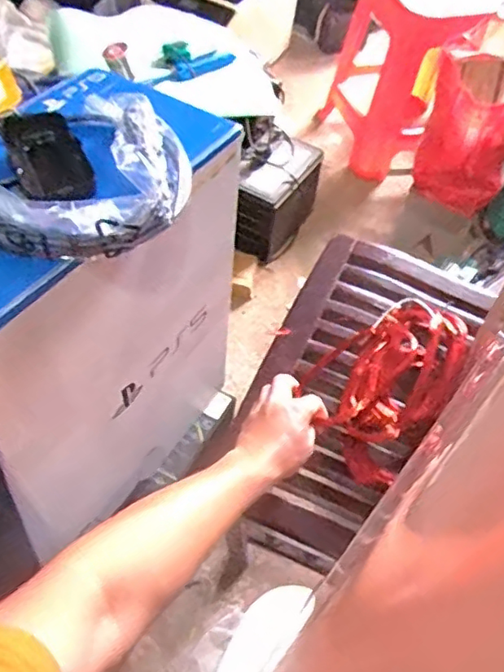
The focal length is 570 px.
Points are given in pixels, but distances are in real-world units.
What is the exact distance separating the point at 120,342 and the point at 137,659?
67.6 centimetres

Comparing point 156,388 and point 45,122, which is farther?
point 156,388

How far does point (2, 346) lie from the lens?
1.219 feet

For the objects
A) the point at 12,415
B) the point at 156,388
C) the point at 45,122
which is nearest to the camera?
the point at 12,415

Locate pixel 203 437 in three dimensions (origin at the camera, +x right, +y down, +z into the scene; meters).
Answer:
(-0.069, 0.143, 0.792)

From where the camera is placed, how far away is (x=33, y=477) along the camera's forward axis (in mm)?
474

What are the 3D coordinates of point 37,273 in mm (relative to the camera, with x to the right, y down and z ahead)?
(-144, -42, 380)

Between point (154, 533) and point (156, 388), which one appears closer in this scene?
point (154, 533)

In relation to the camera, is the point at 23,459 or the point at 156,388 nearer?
the point at 23,459

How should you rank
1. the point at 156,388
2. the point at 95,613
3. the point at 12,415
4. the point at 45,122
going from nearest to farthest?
the point at 95,613, the point at 12,415, the point at 45,122, the point at 156,388

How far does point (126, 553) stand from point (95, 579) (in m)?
0.039

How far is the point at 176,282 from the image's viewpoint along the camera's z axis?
540 millimetres

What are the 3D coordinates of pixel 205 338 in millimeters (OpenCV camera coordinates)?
(-55, 3, 666)

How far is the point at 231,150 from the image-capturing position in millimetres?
515

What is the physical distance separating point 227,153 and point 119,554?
34.7 centimetres

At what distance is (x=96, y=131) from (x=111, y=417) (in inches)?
10.37

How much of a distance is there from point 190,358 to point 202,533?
0.224 metres

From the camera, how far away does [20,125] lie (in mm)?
456

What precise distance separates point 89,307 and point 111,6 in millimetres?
1648

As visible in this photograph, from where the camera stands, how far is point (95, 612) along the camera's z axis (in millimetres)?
376

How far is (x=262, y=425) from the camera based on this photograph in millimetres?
598

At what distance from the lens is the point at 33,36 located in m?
1.452

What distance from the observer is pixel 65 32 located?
4.047 ft
